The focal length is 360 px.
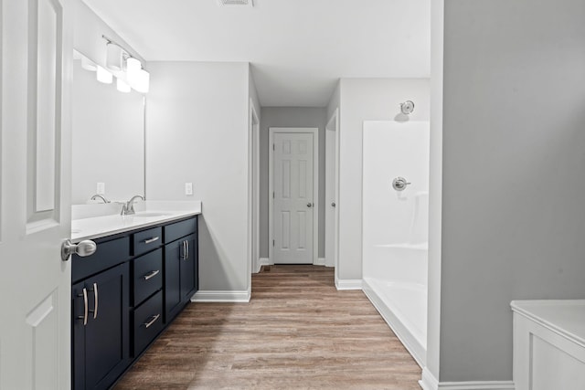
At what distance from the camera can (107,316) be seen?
5.76ft

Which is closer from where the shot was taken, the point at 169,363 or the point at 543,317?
the point at 543,317

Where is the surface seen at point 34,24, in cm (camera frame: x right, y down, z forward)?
(-58, -38, 82)

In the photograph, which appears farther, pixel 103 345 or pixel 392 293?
pixel 392 293

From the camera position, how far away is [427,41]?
3.04m

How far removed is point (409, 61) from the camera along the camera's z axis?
349 cm

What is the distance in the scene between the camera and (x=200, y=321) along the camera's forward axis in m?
2.98

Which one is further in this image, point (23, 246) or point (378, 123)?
point (378, 123)

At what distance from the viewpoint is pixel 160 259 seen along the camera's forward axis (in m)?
2.57

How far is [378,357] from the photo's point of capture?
7.63ft

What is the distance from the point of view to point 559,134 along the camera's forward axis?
179 centimetres

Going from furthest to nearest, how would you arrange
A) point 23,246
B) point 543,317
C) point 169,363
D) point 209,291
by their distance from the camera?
point 209,291, point 169,363, point 543,317, point 23,246

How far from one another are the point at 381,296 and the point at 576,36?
230cm

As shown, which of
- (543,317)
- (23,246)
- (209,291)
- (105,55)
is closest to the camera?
(23,246)

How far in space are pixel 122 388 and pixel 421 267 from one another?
10.2 ft

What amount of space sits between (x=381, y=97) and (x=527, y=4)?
7.30ft

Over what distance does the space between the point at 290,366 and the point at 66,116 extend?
1833 mm

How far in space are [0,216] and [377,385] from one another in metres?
1.92

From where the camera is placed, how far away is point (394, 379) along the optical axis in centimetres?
205

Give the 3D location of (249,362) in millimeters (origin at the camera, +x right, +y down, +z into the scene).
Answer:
(-264, 1038, 2256)

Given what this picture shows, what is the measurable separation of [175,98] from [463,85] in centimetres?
269

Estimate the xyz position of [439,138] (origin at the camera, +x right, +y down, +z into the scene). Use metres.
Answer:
(0.73, -0.28, 1.81)

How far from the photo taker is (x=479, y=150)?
1790 millimetres
